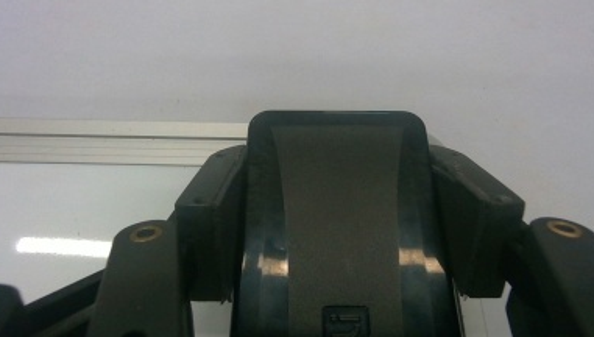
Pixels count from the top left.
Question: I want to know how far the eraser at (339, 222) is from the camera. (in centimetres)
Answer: 7.8

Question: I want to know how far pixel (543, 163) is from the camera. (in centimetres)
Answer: 13.3

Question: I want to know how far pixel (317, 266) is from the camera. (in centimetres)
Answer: 7.3

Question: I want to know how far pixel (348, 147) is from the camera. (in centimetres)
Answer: 8.9

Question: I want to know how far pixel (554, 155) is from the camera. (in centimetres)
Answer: 13.5

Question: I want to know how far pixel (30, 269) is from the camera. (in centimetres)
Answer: 10.8

